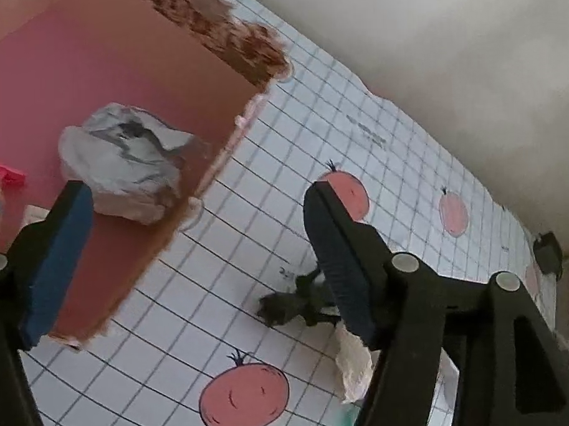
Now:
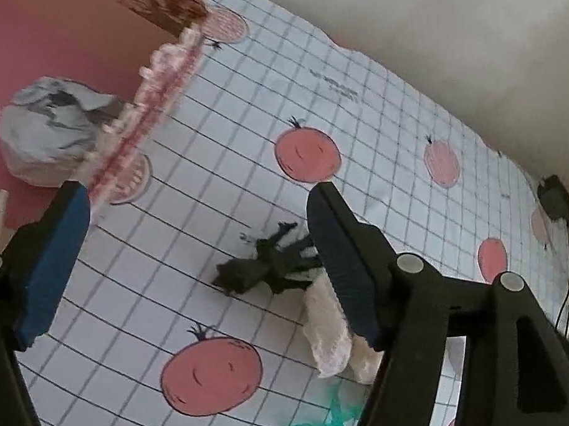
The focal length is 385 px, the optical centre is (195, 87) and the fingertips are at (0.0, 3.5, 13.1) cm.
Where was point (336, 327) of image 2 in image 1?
[363, 358]
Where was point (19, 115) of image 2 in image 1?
[86, 141]
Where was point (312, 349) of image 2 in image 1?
[343, 378]
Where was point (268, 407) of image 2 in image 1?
out of view
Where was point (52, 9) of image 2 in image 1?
[115, 28]
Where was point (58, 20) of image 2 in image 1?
[119, 41]
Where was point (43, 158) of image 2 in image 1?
[115, 190]
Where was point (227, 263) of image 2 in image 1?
[270, 296]
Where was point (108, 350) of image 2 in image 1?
[153, 373]
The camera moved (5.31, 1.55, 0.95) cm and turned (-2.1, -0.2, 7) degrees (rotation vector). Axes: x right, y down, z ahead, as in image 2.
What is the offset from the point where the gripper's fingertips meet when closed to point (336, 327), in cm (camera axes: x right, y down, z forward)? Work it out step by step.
Match in image 1: (363, 358)
Lens distortion: too large to triangulate
Estimated depth ≈ 20.5 cm
Right of the camera ≈ 9.3 cm
Down from the camera ≈ 15.8 cm
Offset = (right, down, depth) − fingertips = (9.3, 15.8, 20.5) − (0.0, 3.5, 13.1) = (9.3, 12.3, 7.4) cm
Would closing now pinch that exact spot? no
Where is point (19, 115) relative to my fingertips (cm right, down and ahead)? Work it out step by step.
Match in image 1: (86, 141)
Lens distortion: too large to triangulate
Estimated depth ≈ 23.7 cm
Right of the camera ≈ -11.8 cm
Down from the camera ≈ 1.9 cm
Offset = (right, down, depth) − fingertips = (-11.8, 1.9, 23.7) − (0.0, 3.5, 13.1) = (-11.8, -1.6, 10.6) cm
Would closing now pinch that exact spot? no
